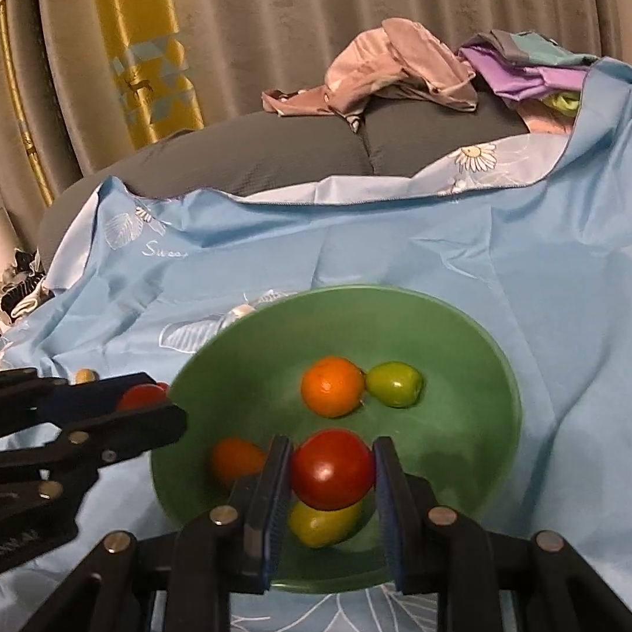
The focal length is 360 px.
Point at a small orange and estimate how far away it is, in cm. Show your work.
Location: (332, 383)
Endpoints: (301, 387), (364, 387)
Apparent size = 364 - 301 = 63 px
Real size: about 4.5 cm
Depth = focal length * real size / apparent size = 360 * 4.5 / 63 = 25.7 cm
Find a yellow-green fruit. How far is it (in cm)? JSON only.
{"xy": [316, 528], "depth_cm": 17.9}
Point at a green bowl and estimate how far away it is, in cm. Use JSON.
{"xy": [458, 438], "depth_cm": 22.7}
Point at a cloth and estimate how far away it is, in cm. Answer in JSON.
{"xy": [397, 59], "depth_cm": 40.3}
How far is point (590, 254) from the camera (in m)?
0.380
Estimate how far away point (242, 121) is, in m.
0.542
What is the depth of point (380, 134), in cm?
49.0
